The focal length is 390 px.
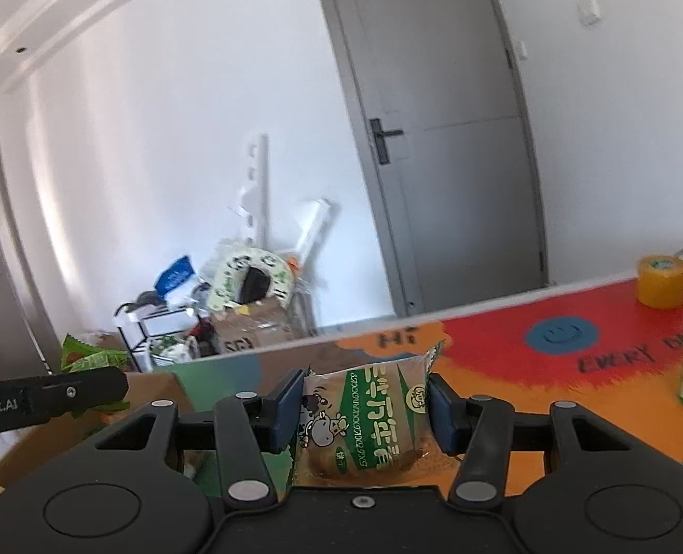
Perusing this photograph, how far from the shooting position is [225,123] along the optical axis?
1.872m

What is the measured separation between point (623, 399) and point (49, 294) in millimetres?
3116

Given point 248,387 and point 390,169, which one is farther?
point 390,169

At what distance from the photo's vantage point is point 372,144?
6.037ft

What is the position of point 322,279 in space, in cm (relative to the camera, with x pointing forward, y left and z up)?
(208.9, 10.2, -1.3)

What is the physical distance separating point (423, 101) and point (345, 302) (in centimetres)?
113.4

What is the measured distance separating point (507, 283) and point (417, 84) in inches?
45.47

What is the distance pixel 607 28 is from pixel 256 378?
4.241ft

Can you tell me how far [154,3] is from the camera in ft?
5.445

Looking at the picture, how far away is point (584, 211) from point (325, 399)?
1589 mm

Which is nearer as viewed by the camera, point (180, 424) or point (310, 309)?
point (180, 424)

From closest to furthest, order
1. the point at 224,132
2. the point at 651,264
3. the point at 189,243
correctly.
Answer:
the point at 651,264
the point at 224,132
the point at 189,243

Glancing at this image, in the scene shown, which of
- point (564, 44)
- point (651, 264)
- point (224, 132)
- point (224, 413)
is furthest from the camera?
point (224, 132)

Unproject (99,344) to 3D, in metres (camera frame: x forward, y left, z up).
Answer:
(2.254, 1.657, -0.444)

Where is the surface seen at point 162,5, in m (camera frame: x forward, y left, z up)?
(1.665, 1.057, 1.568)

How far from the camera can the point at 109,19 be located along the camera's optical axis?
1700 millimetres

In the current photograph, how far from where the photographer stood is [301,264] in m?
1.906

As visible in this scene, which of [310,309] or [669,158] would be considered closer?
[669,158]

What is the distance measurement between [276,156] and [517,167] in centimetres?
123.0

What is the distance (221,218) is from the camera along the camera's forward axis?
6.694ft

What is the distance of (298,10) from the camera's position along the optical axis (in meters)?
1.643

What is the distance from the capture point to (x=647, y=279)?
15.86 inches

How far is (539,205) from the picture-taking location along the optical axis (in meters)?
1.819
